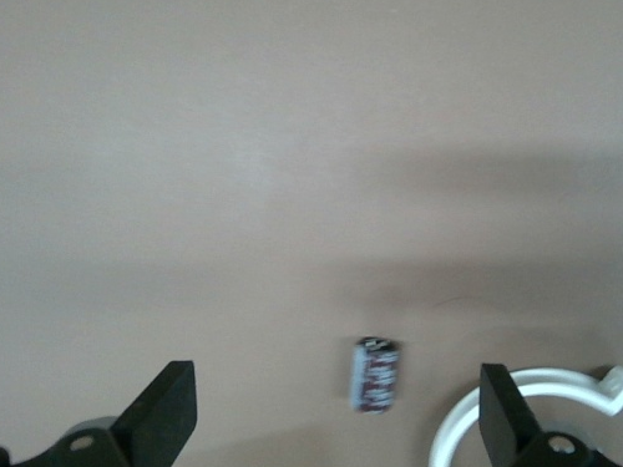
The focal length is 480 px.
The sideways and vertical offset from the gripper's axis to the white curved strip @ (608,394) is 180 millimeters to the right and 85 millimeters down.
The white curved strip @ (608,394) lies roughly 260 millimeters from the fingertips.
